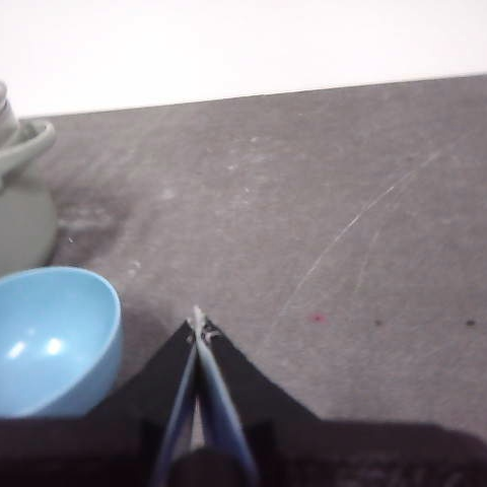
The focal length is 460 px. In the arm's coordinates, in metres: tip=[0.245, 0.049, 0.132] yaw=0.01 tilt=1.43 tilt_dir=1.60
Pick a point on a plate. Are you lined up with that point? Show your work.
Plate: pixel (14, 344)
Spot straight below the gripper: below the image
Error right in the image: about -0.135 m
Error up in the image: about 0.124 m
Image right, in the arm's axes = (cos(yaw), sin(yaw)) = (cos(0.01), sin(0.01)) = (1.000, 0.010)
Image up, in the arm's axes = (-sin(yaw), cos(yaw)) = (-0.010, 1.000)
Move = error right * image right + error up * image up = -0.135 * (1.000, 0.010) + 0.124 * (-0.010, 1.000) = (-0.136, 0.123) m
Goal = tip + move = (0.245, 0.049) + (-0.136, 0.123) = (0.109, 0.172) m
Distance to move = sqrt((-0.136)^2 + 0.123^2) = 0.183 m
Lined up (within 0.02 m)? 0.183 >= 0.02, so no
